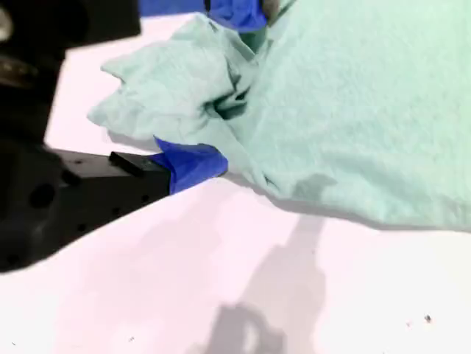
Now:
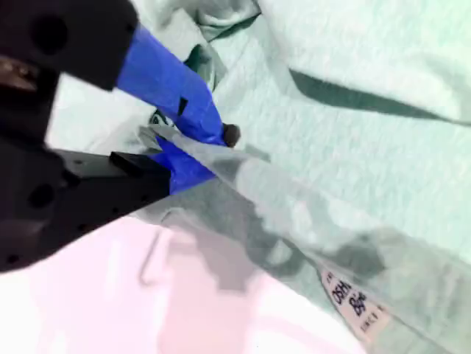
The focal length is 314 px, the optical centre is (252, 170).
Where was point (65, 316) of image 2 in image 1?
[103, 312]
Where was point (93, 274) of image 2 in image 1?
[146, 256]
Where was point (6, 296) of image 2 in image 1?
[27, 316]
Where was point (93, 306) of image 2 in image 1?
[140, 289]
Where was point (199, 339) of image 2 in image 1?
[256, 281]
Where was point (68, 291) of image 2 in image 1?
[113, 283]
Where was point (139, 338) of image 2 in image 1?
[191, 304]
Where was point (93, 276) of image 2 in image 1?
[145, 258]
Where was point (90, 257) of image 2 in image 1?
[145, 241]
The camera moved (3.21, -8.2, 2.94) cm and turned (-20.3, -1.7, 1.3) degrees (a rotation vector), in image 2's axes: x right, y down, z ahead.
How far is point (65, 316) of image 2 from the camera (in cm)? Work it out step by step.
Match in image 1: (103, 312)
Lens distortion: too large to triangulate
Depth ≈ 21.7 cm
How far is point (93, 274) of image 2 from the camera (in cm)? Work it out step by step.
Match in image 1: (146, 256)
Lens distortion: too large to triangulate
Depth ≈ 19.3 cm
